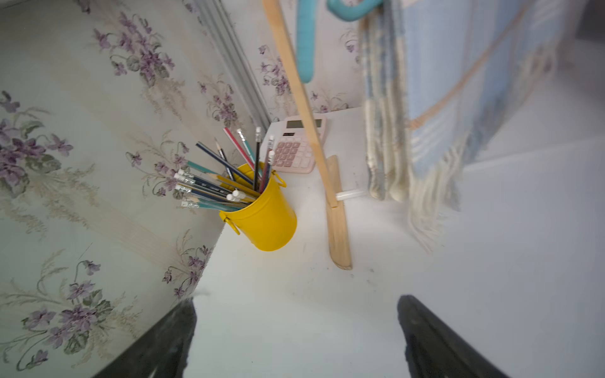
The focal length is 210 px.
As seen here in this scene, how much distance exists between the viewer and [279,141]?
1.700 ft

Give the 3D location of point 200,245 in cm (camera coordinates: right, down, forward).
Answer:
(-20.2, 11.3, 43.5)

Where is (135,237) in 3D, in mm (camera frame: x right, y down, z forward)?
(-259, 76, 335)

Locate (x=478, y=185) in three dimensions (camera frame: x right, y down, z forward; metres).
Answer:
(0.263, -0.001, 0.310)

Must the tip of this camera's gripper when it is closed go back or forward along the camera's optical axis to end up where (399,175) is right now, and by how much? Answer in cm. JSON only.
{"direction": "forward", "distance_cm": 10.7}

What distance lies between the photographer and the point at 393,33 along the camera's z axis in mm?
128

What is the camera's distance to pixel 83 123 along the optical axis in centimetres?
28.6

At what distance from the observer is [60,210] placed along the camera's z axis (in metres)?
0.26

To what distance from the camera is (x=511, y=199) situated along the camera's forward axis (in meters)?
0.28

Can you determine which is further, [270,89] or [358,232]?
[270,89]

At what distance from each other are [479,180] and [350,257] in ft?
0.73

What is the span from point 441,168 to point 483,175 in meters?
0.18

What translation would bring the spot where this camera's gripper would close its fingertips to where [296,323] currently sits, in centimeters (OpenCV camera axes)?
(-0.2, 11.9, 18.5)

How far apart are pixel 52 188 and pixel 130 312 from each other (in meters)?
0.20

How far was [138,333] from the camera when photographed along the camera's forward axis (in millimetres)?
330

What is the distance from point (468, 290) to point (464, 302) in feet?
0.05

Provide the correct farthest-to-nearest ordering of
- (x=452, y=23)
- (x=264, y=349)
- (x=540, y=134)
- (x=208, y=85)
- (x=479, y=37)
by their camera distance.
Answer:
(x=208, y=85)
(x=540, y=134)
(x=264, y=349)
(x=479, y=37)
(x=452, y=23)

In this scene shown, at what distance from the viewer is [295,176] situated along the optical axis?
45.6cm

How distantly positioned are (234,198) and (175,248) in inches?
9.31

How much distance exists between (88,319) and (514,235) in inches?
21.69

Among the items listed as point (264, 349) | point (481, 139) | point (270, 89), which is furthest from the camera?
point (270, 89)

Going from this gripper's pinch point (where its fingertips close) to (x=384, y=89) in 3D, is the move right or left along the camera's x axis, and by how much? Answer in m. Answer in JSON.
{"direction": "right", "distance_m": 0.063}

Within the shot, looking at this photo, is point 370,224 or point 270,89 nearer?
point 370,224

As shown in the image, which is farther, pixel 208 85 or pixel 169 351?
pixel 208 85

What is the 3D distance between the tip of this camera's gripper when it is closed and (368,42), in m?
0.16

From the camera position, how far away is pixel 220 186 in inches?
12.02

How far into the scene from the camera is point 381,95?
0.531 ft
